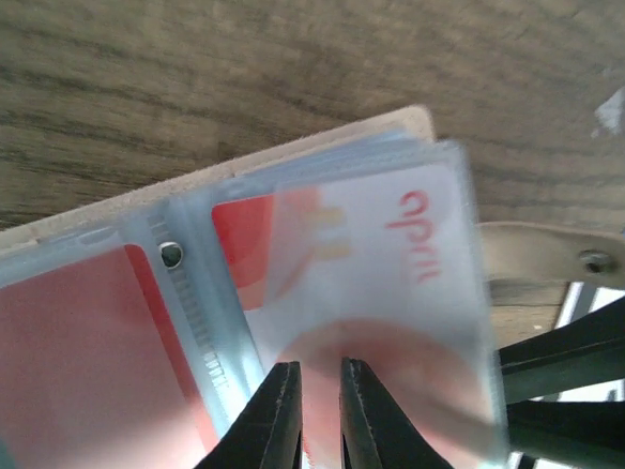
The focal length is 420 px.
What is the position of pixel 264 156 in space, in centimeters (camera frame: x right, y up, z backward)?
(-1.2, 1.9, -10.5)

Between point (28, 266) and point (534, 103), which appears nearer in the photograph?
point (28, 266)

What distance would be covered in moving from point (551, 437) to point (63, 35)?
5.54 inches

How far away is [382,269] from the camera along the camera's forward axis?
83 millimetres

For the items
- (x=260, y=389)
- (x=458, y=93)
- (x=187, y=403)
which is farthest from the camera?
(x=458, y=93)

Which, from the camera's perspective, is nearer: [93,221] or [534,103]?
[93,221]

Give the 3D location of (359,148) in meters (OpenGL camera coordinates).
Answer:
(0.012, 0.023, -0.110)

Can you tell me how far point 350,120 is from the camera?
0.113 m

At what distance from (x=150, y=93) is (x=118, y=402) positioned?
0.068 m

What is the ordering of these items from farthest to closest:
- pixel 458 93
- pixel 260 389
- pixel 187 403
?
pixel 458 93 > pixel 187 403 > pixel 260 389

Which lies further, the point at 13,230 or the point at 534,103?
the point at 534,103

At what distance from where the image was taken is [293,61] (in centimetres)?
10.4

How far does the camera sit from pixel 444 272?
0.080 meters

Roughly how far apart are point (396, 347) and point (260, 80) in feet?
0.228

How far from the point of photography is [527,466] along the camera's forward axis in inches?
6.87

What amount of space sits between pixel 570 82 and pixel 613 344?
4.07 inches

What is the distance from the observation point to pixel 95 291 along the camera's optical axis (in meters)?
0.087

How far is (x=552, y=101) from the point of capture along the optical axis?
0.473ft

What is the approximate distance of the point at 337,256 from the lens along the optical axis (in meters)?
0.087

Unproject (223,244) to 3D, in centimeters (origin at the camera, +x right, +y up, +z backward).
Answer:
(-2.0, -0.2, -9.6)

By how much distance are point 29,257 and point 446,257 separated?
0.081 m

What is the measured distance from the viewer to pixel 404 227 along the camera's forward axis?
7.9 centimetres

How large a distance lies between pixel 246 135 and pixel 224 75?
0.048ft
